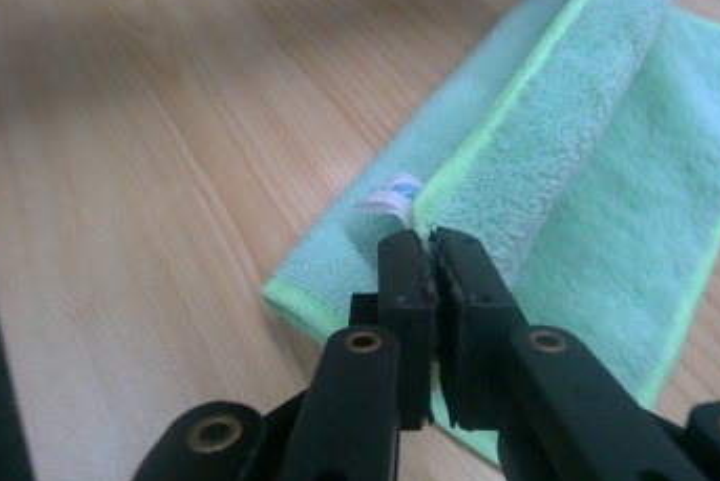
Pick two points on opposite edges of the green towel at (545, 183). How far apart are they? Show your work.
Actual span ~ 13.4 cm
Edge pixels: (404, 129), (719, 250)
Span in pixels = sqrt((719 - 404)**2 + (250 - 129)**2) = 337 px
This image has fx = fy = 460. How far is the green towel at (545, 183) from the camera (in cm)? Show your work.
Depth = focal length * actual span / span in pixels = 460 * 13.4 / 337 = 18.3 cm
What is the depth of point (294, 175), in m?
0.20
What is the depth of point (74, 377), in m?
0.15
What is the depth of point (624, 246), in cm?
17.6
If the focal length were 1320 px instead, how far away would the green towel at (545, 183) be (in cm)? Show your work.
Depth = focal length * actual span / span in pixels = 1320 * 13.4 / 337 = 52.5 cm
